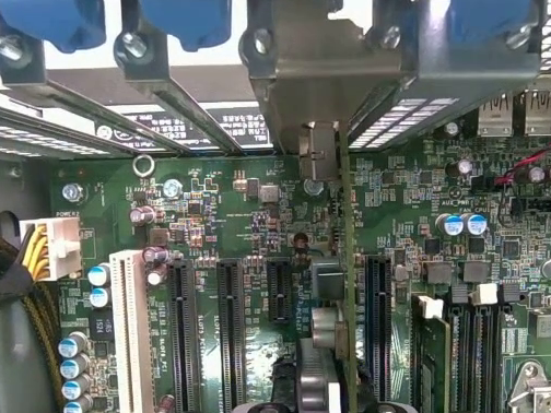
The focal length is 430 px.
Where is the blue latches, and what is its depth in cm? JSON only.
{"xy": [182, 7], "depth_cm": 5.9}
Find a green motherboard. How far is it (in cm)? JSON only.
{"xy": [239, 214], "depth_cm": 17.9}
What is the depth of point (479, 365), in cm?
18.4
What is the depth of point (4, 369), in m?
0.159
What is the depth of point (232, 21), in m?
0.064
